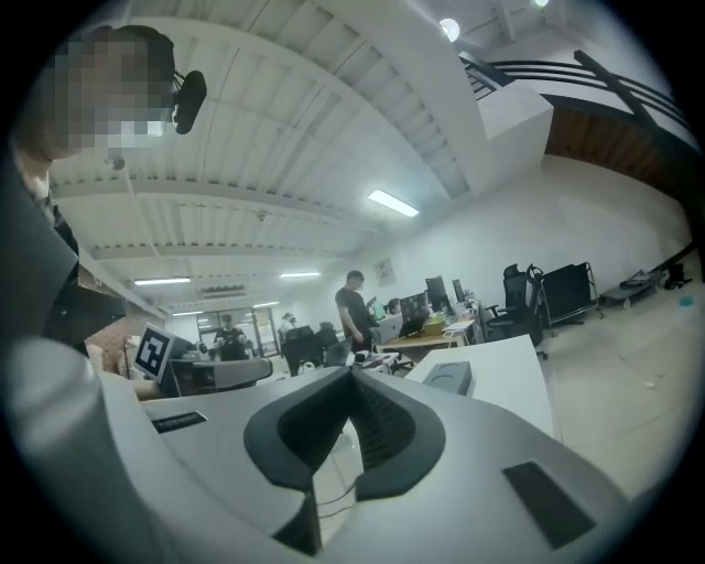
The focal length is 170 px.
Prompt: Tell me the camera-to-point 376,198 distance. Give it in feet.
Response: The depth is 7.5ft.

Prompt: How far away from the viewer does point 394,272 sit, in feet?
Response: The depth is 13.7ft.

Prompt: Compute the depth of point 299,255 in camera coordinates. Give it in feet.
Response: 14.1ft, roughly.

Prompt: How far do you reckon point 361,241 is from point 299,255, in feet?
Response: 6.1ft or so.

